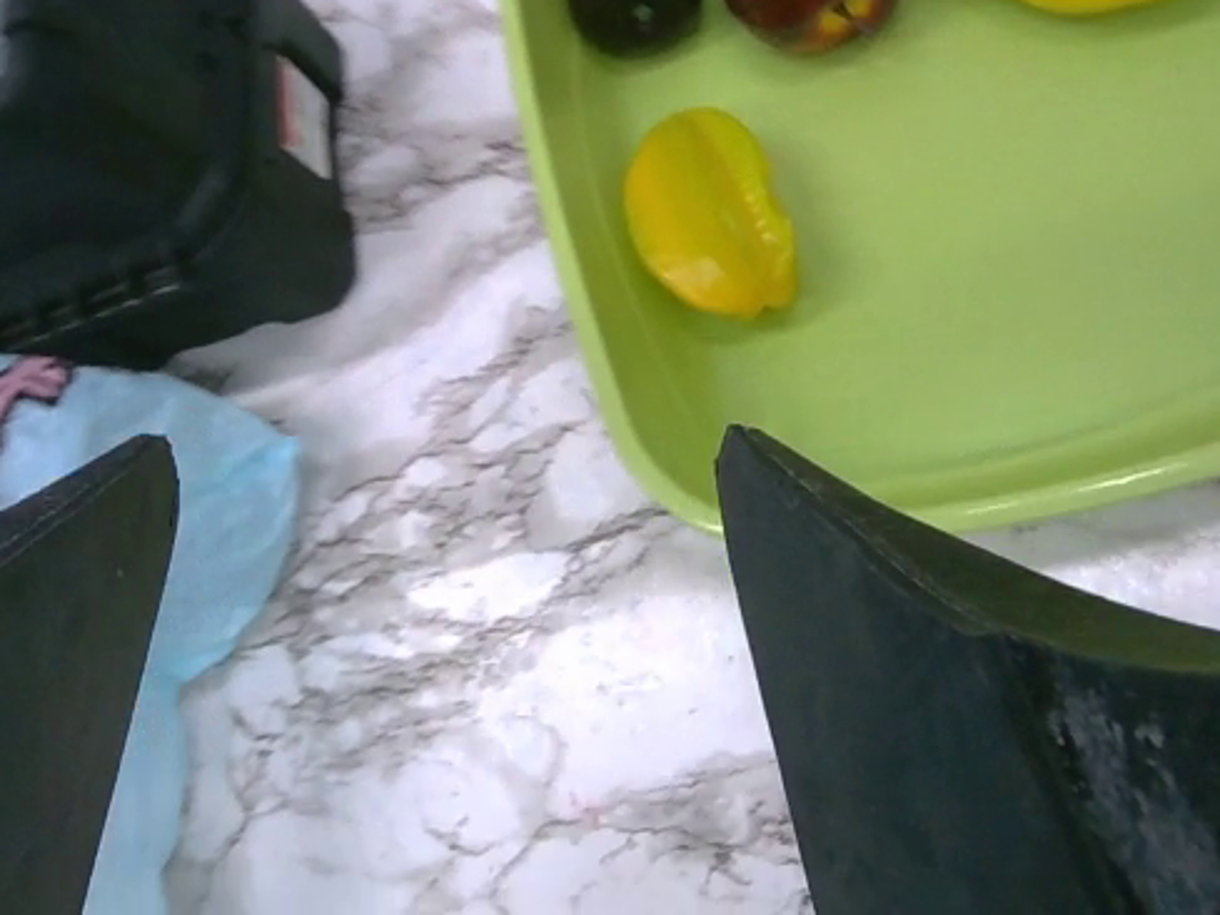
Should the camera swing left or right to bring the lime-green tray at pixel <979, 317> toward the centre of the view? Right.
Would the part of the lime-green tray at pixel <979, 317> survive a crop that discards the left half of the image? Yes.
